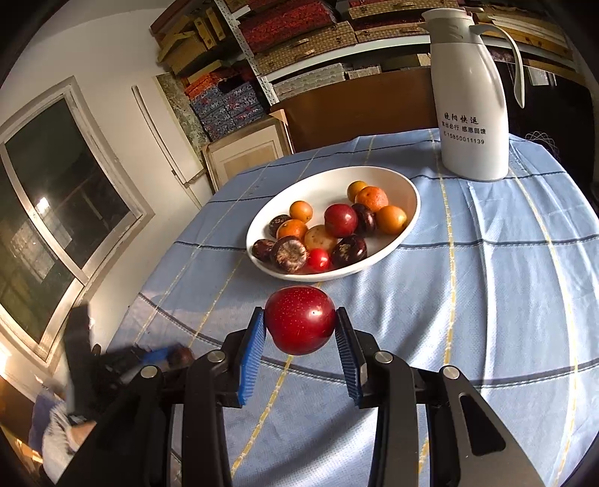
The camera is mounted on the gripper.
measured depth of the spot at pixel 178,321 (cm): 33.3
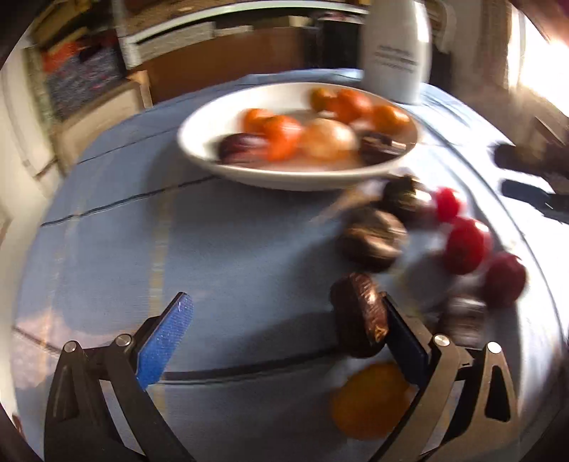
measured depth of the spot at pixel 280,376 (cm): 9.6
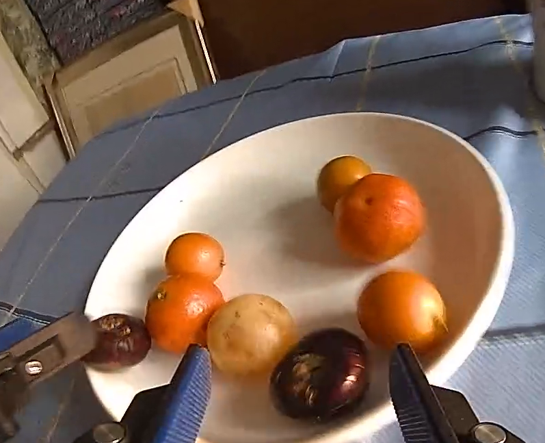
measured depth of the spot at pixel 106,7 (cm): 121.6
